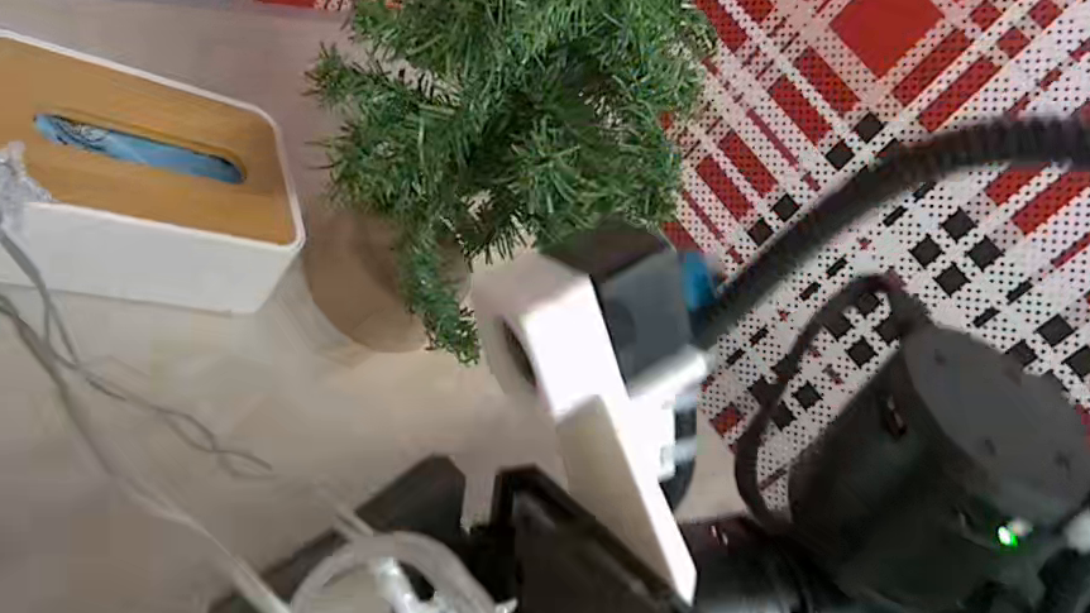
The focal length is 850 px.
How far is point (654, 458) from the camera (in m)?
0.22
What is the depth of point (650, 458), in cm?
22.0
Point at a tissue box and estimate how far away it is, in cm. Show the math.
Location: (173, 223)
Endpoints: (93, 293), (156, 76)
Size in pixels = √((156 - 93)² + (293 - 76)²) = 226 px
Real size ≈ 13.4 cm
Depth = focal length × real size / size in pixels = 850 × 13.4 / 226 = 50.4 cm
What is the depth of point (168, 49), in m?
0.66
